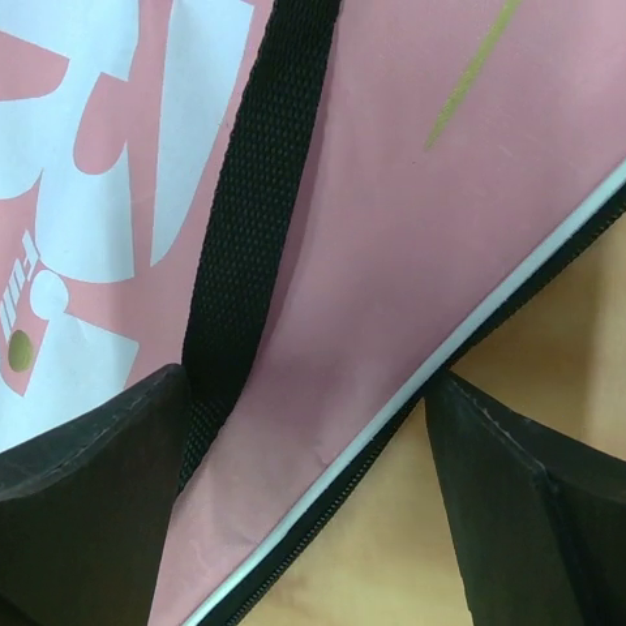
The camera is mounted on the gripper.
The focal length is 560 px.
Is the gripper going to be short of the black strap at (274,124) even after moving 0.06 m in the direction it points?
No.
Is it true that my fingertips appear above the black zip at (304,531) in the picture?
Yes.
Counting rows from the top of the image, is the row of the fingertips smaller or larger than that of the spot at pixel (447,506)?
Smaller.
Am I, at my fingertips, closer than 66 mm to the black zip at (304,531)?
Yes.
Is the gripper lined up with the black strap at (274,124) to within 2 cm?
No.
